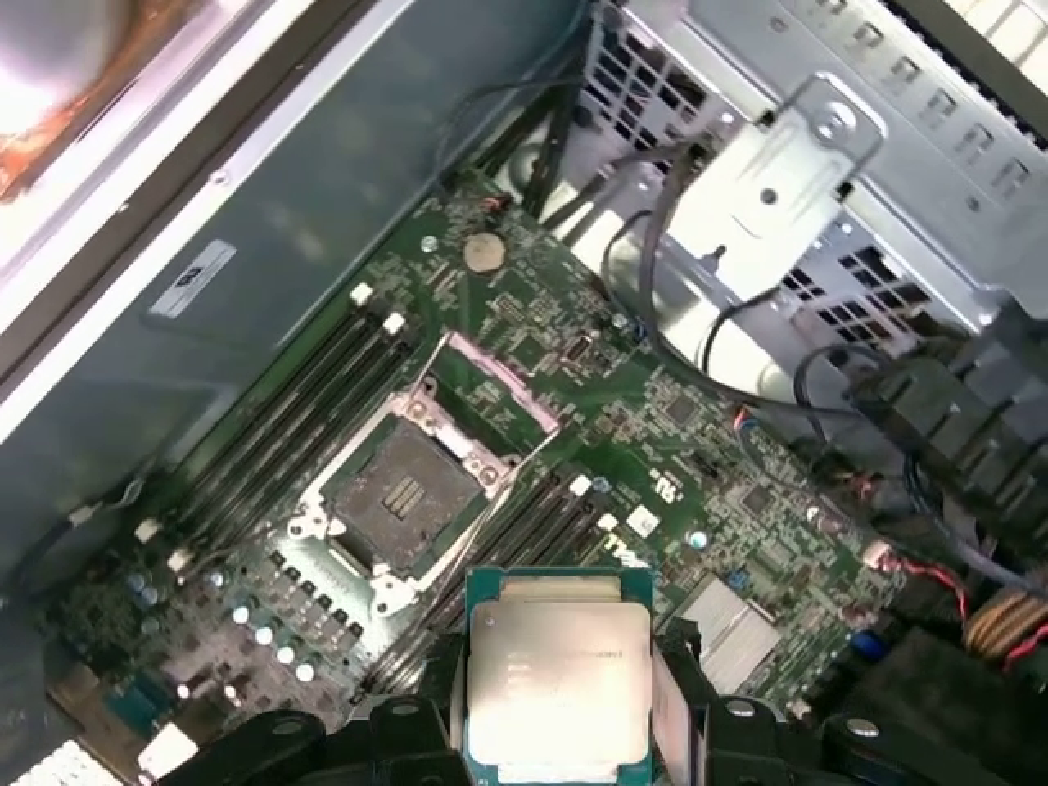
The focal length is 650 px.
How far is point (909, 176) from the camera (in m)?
0.243
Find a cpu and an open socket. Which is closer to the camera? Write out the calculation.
Cpu: pixel (557, 665), depth ≈ 15.0 cm
Open socket: pixel (402, 492), depth ≈ 31.4 cm
Compare the depths: 15.0 < 31.4
Closer: cpu
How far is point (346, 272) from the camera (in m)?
0.311
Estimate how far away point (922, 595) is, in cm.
30.6
